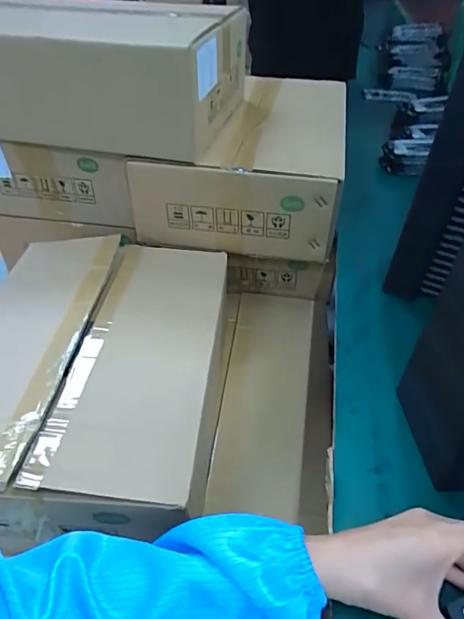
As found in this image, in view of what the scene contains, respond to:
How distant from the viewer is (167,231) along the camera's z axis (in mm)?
708

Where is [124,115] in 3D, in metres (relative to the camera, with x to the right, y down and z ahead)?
(-0.134, -0.243, 0.553)

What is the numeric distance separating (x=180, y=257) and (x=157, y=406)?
0.28 meters

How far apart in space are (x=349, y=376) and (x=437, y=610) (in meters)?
0.24

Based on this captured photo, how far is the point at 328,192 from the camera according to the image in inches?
24.28

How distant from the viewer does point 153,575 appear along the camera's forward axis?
31.2cm

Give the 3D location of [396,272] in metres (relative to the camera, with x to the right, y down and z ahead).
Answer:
(0.209, -0.047, 0.564)

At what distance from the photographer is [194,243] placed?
2.363 ft

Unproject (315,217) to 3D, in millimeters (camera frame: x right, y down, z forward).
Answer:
(122, -133, 645)

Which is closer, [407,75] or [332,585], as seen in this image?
[332,585]

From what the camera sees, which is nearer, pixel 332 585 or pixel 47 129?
pixel 332 585

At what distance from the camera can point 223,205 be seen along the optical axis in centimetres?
66.4

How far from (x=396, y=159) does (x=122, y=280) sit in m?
0.57

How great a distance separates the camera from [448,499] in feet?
1.28

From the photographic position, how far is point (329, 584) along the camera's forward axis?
0.30 m

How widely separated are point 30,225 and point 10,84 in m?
0.31

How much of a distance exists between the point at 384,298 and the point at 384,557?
0.34m

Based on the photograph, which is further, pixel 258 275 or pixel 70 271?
pixel 258 275

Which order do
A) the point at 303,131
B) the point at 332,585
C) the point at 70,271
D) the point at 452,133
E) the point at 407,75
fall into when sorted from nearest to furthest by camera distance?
the point at 332,585
the point at 452,133
the point at 70,271
the point at 303,131
the point at 407,75

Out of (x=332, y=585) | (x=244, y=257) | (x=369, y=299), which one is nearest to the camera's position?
(x=332, y=585)

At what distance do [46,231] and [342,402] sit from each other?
0.61 m

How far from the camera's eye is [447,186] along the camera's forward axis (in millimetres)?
492

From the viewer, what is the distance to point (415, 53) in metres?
1.30
